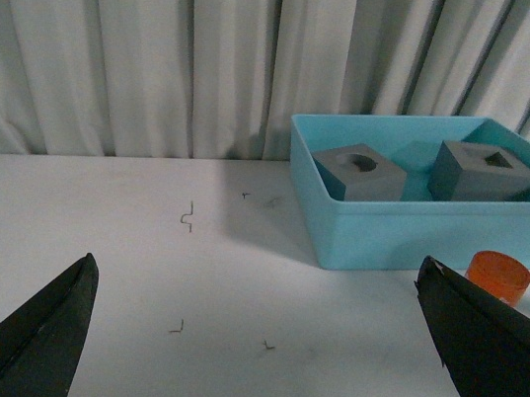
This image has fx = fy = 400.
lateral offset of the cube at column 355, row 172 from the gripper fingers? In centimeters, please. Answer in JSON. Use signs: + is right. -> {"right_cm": 16.9}
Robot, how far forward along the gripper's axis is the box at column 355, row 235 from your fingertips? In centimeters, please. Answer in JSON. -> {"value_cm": 26.3}
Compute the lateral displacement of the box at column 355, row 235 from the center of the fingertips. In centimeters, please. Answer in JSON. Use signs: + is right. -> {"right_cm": 14.7}
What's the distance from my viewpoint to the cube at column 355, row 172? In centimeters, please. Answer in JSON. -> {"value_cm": 49.0}
